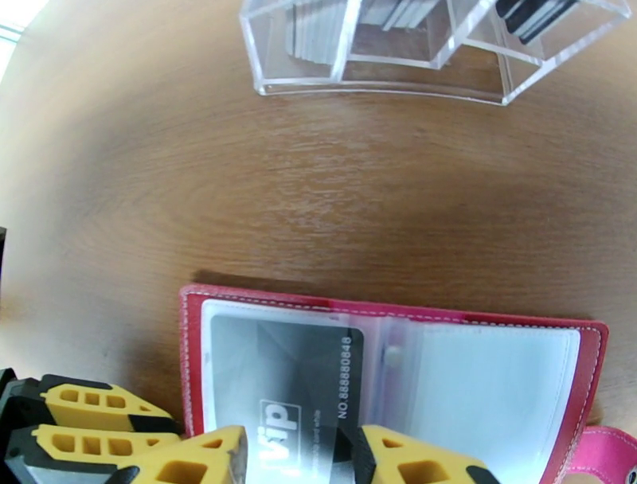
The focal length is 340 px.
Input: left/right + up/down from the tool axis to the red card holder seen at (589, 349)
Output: Correction is 0.095 m to the right and 0.020 m up.
